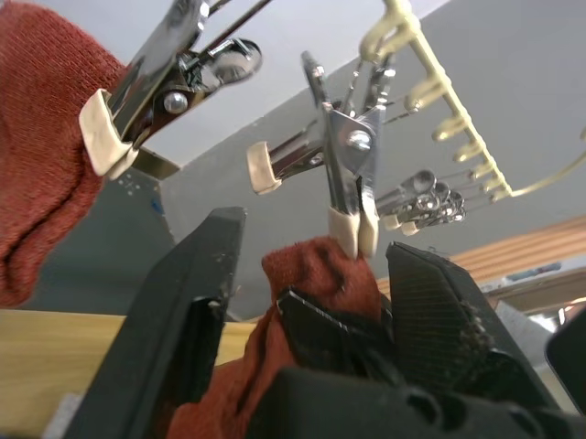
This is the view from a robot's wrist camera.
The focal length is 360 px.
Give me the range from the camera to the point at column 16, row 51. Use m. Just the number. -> 0.141
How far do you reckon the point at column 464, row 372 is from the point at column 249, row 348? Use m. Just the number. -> 0.059
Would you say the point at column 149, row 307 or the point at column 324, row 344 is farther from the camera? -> point at column 324, row 344
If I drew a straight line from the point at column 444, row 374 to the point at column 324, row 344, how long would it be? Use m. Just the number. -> 0.032
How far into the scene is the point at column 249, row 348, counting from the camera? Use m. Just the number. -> 0.103
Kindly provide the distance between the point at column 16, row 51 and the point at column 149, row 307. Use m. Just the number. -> 0.145
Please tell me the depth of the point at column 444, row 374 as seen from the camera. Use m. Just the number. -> 0.070
